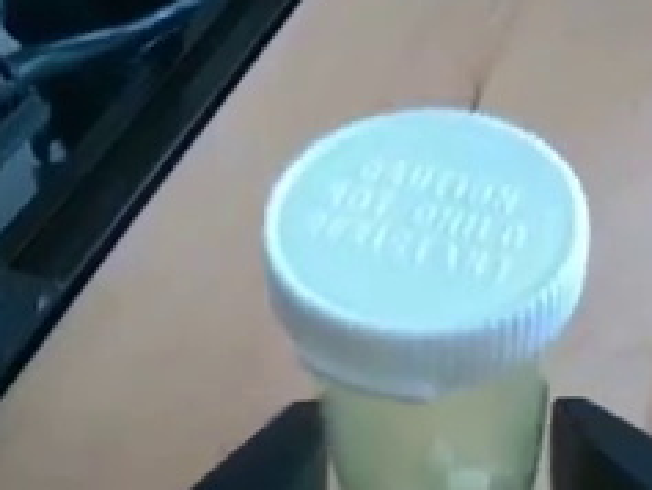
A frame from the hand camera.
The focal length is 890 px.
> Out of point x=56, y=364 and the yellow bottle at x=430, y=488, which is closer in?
Pretty sure it's the yellow bottle at x=430, y=488.
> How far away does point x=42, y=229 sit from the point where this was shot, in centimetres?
It's 16.5 centimetres away.
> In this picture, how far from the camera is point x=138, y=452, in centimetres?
I'd estimate 13.2 centimetres.
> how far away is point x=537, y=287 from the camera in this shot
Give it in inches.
2.6 inches or so.
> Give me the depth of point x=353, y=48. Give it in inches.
It's roughly 7.8 inches from the lens.
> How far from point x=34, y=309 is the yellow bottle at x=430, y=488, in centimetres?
Around 8.5 centimetres.
